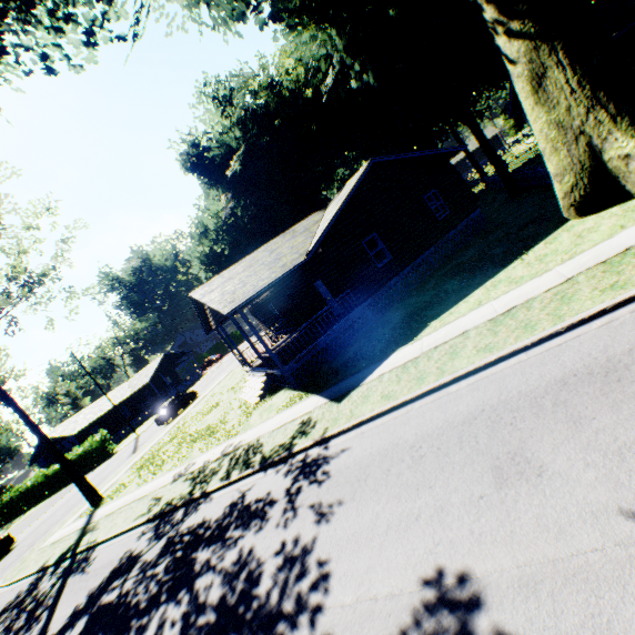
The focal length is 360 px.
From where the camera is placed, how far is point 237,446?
44.7ft

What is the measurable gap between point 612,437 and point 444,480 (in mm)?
2306

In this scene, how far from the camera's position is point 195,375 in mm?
61156

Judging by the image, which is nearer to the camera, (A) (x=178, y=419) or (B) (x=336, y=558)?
(B) (x=336, y=558)

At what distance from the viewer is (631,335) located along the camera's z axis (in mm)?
5966

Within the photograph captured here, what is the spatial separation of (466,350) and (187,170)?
33644mm

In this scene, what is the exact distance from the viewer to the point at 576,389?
5697 mm

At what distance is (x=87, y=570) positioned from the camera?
41.0 feet

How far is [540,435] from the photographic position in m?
5.36

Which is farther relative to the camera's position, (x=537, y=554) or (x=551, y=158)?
(x=551, y=158)

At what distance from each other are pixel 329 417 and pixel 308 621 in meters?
5.58

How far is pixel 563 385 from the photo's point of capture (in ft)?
19.5

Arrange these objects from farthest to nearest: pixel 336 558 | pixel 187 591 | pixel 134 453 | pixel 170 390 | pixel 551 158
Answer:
pixel 170 390, pixel 134 453, pixel 551 158, pixel 187 591, pixel 336 558

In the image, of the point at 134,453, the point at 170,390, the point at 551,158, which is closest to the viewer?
the point at 551,158

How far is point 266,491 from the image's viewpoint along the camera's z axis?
9235mm

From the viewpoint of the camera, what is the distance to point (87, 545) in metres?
14.7

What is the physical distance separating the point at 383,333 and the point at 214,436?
9.67m

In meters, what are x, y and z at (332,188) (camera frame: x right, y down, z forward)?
(1.90, -16.87, 45.64)

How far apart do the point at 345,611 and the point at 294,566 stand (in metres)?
1.57

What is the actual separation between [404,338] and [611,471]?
829 centimetres

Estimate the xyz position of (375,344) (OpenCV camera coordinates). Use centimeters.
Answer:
(230, 106, 1423)

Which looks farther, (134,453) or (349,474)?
(134,453)

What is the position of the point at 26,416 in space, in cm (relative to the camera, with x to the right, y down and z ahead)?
(-1669, 566, 2019)
